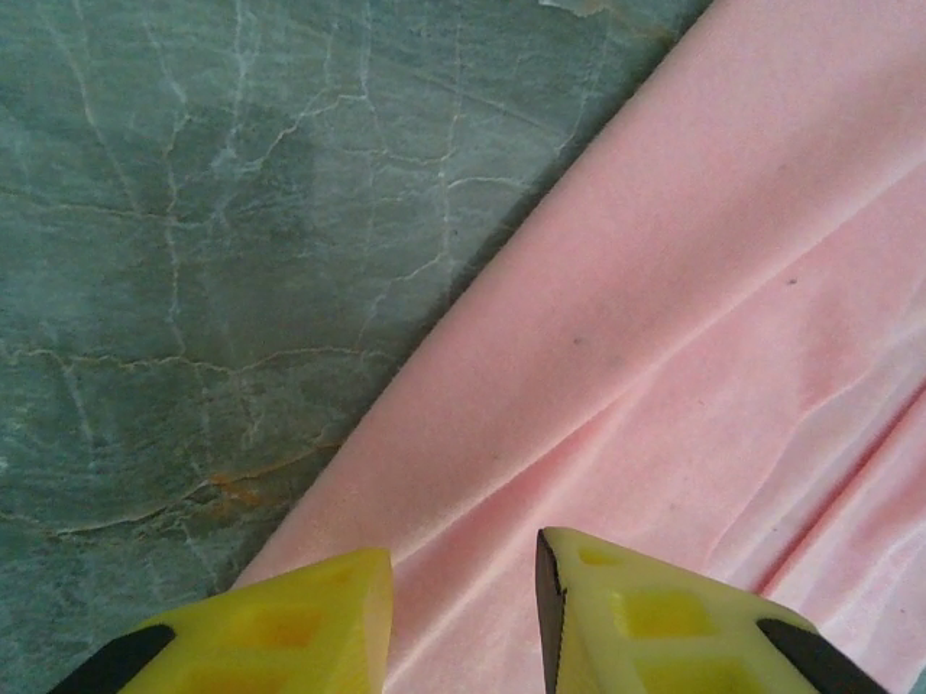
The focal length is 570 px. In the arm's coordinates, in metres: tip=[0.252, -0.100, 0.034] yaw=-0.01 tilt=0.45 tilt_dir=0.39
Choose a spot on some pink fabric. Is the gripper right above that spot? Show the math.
Pink fabric: at (680, 375)
Spot straight below the gripper: (424, 504)
Offset right in the picture ~ 0.064 m
Offset up in the picture ~ 0.017 m
Picture right, in the arm's axes = (cos(yaw), sin(yaw)) = (cos(-0.01), sin(-0.01)) = (1.000, -0.010)
Picture up, in the arm's axes = (-sin(yaw), cos(yaw)) = (0.010, 1.000)
Move = offset right * picture right + offset up * picture up = 0.064 * (1.000, -0.010) + 0.017 * (0.010, 1.000) = (0.064, 0.016) m
Goal = tip + move = (0.252, -0.100) + (0.064, 0.016) = (0.316, -0.084) m
Distance to move = sqrt(0.064**2 + 0.016**2) = 0.066 m
Lined up (within 0.02 m)? 0.066 >= 0.02, so no
